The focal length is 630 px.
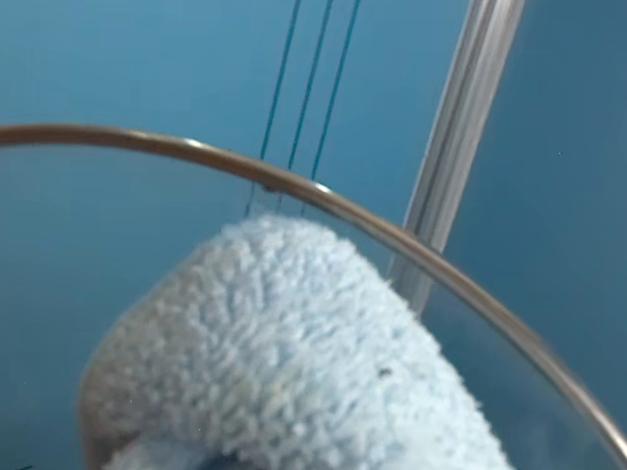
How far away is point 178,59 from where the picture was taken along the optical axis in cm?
52.6

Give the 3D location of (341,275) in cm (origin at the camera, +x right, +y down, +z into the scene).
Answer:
(0.4, 0.5, 8.1)

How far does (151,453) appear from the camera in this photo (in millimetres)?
74

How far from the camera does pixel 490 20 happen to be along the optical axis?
73.0 cm

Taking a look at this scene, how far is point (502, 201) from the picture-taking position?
0.753 m

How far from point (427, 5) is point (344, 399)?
681mm

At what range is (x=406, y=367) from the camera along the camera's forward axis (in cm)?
7.4

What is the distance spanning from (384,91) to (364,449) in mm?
656

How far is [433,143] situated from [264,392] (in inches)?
28.96

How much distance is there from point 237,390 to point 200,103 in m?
0.501

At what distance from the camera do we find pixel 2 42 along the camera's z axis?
443mm

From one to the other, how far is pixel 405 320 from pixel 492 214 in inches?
28.14

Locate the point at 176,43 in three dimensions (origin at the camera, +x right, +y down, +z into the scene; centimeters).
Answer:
(-9.7, -13.4, 52.0)

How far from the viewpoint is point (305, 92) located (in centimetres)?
62.2

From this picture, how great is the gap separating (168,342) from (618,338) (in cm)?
68.3

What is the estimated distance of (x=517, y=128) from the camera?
737 mm

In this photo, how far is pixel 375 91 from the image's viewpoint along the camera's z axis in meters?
0.684

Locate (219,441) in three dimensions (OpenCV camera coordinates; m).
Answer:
(-0.009, 0.021, 0.070)
